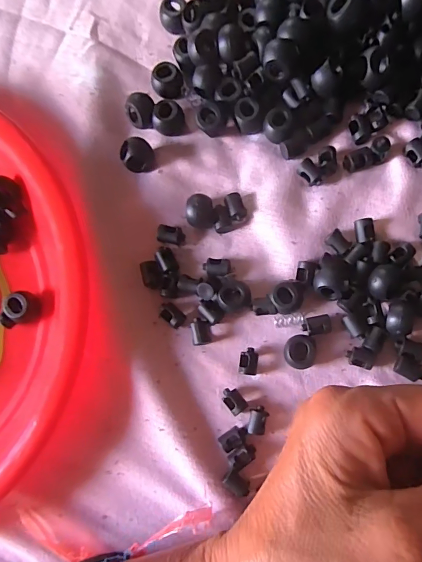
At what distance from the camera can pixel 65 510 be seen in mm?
211

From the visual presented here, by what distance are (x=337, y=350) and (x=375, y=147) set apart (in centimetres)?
10.9

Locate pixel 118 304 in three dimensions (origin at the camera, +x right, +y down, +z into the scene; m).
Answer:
(-0.049, 0.015, 0.221)

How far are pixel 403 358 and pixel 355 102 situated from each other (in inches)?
5.73

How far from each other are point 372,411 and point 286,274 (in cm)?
10.1

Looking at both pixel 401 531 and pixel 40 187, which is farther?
pixel 40 187

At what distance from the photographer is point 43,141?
246mm

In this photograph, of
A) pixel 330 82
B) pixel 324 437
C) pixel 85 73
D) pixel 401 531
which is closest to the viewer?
pixel 401 531

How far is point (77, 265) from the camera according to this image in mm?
216

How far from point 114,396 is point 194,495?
68 mm

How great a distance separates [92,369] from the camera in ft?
0.684

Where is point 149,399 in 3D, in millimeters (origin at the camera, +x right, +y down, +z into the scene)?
(-32, 64, 210)

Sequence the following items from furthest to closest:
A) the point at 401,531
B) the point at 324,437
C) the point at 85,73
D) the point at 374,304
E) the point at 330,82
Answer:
the point at 85,73 → the point at 330,82 → the point at 374,304 → the point at 324,437 → the point at 401,531

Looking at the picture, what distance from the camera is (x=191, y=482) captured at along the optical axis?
19.8cm

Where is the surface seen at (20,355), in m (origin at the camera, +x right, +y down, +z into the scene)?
(-0.109, 0.045, 0.236)

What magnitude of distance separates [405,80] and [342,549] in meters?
0.235

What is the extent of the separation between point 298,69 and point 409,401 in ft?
0.584

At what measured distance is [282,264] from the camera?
0.729 feet

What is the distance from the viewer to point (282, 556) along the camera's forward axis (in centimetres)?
11.6

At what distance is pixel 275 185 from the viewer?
0.755 feet

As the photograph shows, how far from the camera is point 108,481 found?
209 mm

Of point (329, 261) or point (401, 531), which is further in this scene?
point (329, 261)

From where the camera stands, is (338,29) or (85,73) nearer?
(338,29)
